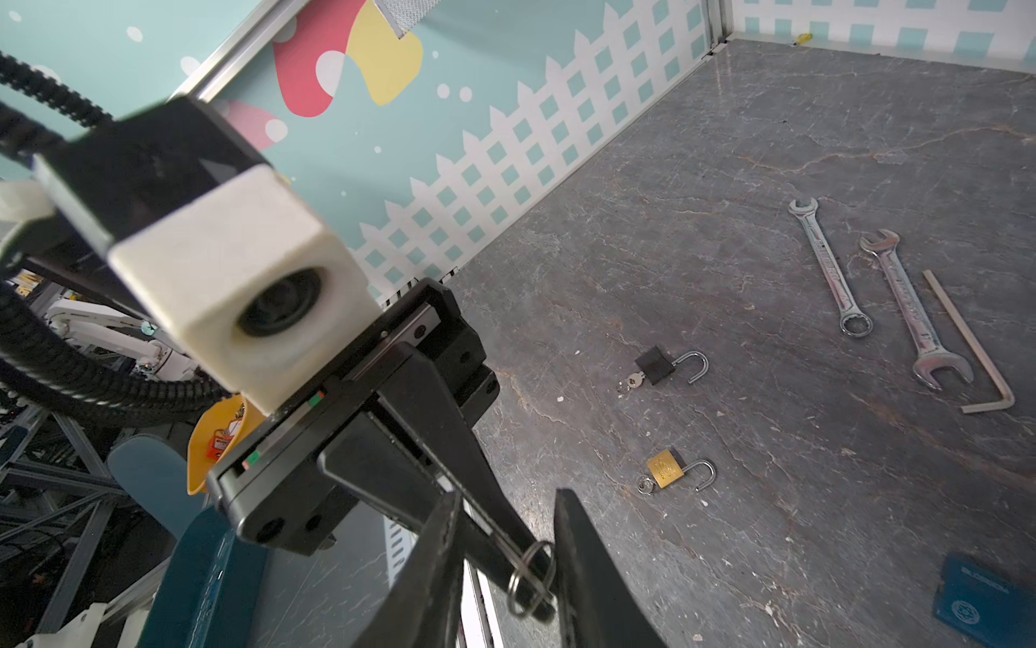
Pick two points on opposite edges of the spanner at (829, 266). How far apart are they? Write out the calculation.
True size: about 15.6 cm
Opposite edges: (799, 200), (861, 337)
Apparent size = sqrt((861 - 799)^2 + (337 - 200)^2) = 150 px
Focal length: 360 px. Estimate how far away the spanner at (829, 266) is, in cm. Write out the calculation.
Distance from the camera = focal length * true size / apparent size = 360 * 15.6 / 150 = 37.4 cm
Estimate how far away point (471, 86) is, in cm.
60.0
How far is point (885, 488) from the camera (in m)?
0.262
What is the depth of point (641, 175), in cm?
56.6
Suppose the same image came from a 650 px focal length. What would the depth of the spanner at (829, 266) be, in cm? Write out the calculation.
Distance from the camera = focal length * true size / apparent size = 650 * 15.6 / 150 = 67.6 cm
